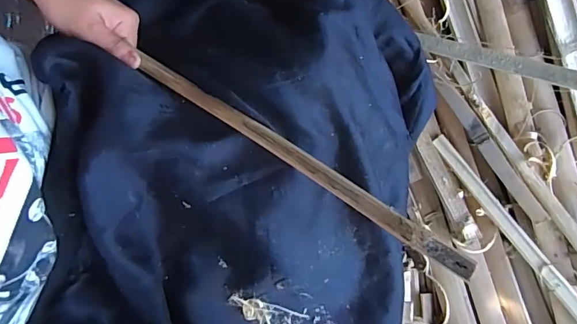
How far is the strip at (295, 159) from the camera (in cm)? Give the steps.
Edges: (139, 53), (473, 274)
Physical span ≈ 32.2 cm
Span in pixels = √((473 − 139)² + (274 − 53)²) = 400 px
Focal length ≈ 420 px
Distance from the camera = focal length × physical span / span in pixels = 420 × 32.2 / 400 = 33.8 cm
